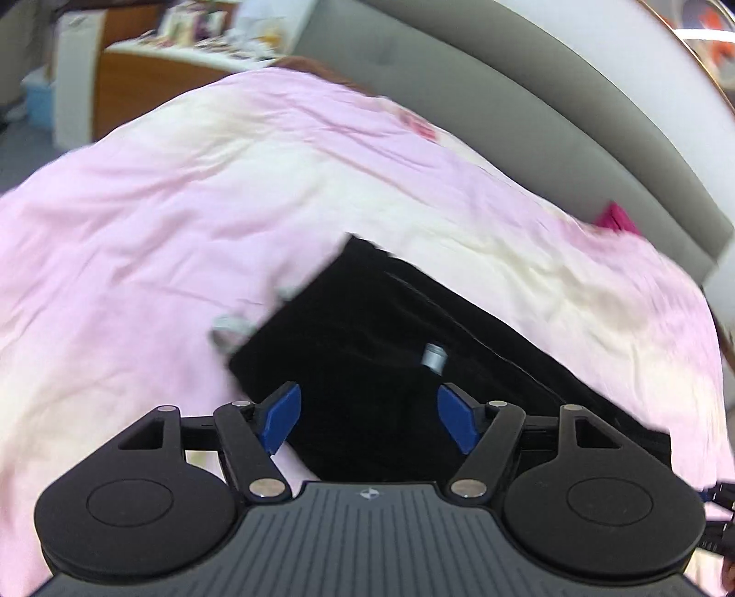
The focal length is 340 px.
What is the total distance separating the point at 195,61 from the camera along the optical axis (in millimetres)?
731

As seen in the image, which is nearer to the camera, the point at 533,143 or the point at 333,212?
the point at 333,212

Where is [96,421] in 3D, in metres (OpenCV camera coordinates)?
(-0.175, 0.073, 0.160)

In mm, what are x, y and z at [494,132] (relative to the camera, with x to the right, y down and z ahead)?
(380, -525, 890)

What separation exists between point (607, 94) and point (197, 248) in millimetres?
1257

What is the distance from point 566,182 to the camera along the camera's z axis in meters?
0.91

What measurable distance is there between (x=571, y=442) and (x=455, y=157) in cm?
74.0

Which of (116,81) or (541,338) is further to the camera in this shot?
(116,81)

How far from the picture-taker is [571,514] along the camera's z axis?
47 millimetres

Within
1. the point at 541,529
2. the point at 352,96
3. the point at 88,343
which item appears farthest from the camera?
the point at 352,96

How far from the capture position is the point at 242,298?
27.1 centimetres

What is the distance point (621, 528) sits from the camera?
3.9cm

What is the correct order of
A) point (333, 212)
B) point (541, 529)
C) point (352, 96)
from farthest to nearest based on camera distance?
1. point (352, 96)
2. point (333, 212)
3. point (541, 529)

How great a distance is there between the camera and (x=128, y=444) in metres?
0.07

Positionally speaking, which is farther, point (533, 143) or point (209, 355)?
point (533, 143)

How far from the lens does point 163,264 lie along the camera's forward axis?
253mm

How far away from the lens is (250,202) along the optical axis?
356 mm

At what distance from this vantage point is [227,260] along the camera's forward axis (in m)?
0.29

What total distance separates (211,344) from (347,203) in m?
0.28

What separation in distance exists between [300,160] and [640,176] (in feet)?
3.89

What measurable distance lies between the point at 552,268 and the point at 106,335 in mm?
600

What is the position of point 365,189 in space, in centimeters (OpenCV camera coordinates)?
(-0.4, -17.0, 47.5)

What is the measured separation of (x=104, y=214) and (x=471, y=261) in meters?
0.45
